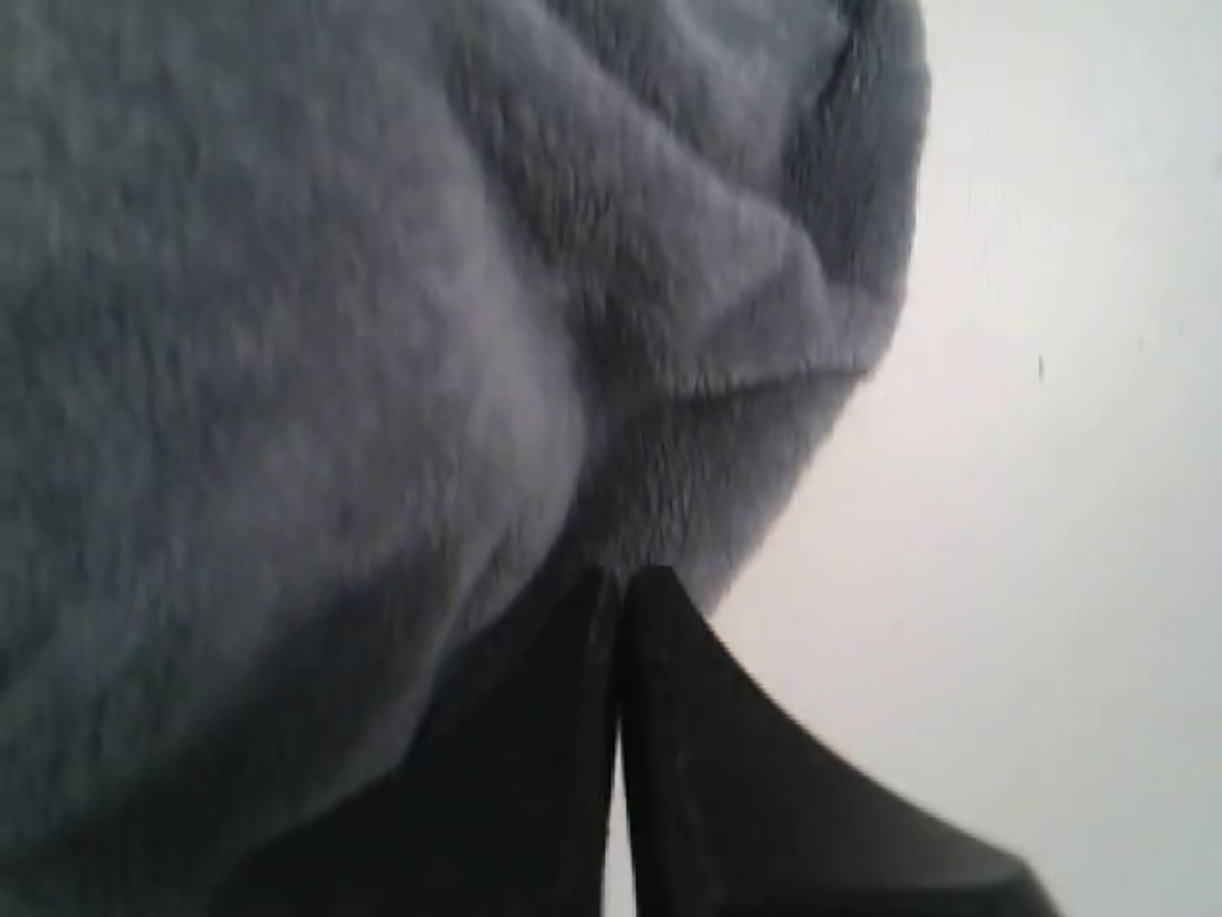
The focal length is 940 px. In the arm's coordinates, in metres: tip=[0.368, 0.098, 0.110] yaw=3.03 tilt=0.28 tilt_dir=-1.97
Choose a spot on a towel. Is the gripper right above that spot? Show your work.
Towel: pixel (344, 383)
Where the gripper would land: (576, 535)
Offset right in the picture ≈ -0.038 m
Offset up in the picture ≈ 0.037 m
Picture right, in the arm's axes = (cos(yaw), sin(yaw)) = (cos(3.03), sin(3.03)) = (-0.994, 0.111)
Picture up, in the arm's axes = (-sin(yaw), cos(yaw)) = (-0.111, -0.994)
Move = offset right × picture right + offset up × picture up = -0.038 × (-0.994, 0.111) + 0.037 × (-0.111, -0.994) = (0.034, -0.041) m
Target = tip + move = (0.368, 0.098) + (0.034, -0.041) = (0.402, 0.057) m
Distance to move = √(0.034² + (-0.041)²) = 0.053 m
Lined up (within 0.02 m)? 0.053 ≥ 0.02, so no
